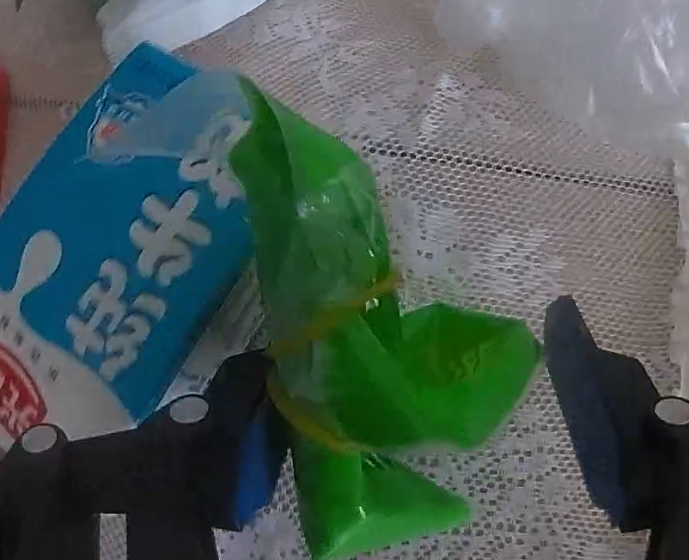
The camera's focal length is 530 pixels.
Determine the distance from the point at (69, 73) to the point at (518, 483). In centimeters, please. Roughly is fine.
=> Close to 21 centimetres.
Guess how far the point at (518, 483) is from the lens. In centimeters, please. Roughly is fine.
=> It's roughly 13 centimetres from the lens.
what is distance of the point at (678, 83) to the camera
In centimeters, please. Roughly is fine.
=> Somewhere near 11 centimetres.
